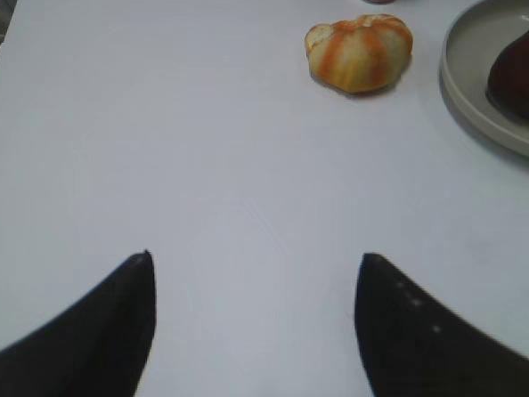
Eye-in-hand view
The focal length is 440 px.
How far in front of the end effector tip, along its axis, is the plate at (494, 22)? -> about 36.5 centimetres
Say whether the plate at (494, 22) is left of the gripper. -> no
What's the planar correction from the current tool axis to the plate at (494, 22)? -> 24.5 centimetres to the right / 5.1 centimetres up
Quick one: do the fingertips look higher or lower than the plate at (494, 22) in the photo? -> lower
